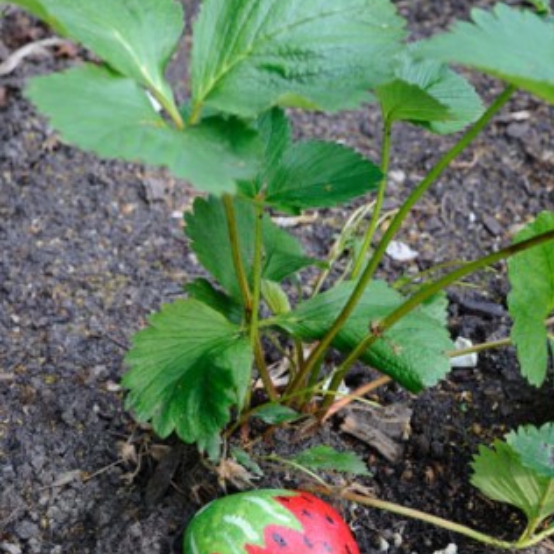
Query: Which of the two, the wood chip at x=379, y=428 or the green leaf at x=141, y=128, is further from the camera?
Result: The wood chip is the more distant one.
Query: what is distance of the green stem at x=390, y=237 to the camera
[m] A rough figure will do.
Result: 0.57 m from the camera.
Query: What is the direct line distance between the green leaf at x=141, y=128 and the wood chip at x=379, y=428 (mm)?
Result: About 207 mm apart.
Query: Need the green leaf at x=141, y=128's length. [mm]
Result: Maybe 72 mm.
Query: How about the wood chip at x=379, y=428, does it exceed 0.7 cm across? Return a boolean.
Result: true
